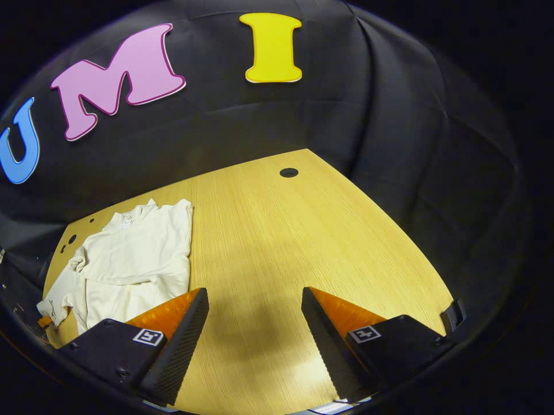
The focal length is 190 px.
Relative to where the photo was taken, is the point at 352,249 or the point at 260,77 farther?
the point at 260,77

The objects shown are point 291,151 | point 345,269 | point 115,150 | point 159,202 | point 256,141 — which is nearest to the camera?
point 345,269

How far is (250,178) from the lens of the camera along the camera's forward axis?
50.9 cm

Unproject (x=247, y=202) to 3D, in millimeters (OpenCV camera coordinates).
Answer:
(-68, -13, 431)

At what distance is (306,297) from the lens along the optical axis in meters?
0.130

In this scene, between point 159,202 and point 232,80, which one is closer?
point 232,80

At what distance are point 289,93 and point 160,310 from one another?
1.904 feet

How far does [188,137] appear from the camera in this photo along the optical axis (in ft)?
1.403

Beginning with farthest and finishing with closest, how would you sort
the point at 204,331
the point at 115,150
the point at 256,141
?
the point at 256,141 > the point at 115,150 > the point at 204,331

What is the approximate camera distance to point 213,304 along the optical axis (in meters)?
0.244

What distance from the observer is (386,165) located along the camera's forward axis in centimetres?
56.2

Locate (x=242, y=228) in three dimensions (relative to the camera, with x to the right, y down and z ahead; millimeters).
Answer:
(-71, 49, 369)

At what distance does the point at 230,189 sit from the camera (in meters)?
0.478

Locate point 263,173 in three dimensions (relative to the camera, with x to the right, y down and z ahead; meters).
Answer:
(-0.037, -0.110, 0.519)

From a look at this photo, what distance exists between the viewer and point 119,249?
30.9cm

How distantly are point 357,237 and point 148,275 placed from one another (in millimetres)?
391

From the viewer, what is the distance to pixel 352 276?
263 millimetres

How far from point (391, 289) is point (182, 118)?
60.6 centimetres

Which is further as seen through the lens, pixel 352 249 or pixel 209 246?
pixel 209 246

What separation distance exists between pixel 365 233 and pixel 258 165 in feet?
1.260

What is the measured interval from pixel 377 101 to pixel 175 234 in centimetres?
74.8

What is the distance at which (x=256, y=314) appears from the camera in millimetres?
229

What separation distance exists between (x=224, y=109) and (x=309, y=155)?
31.1cm
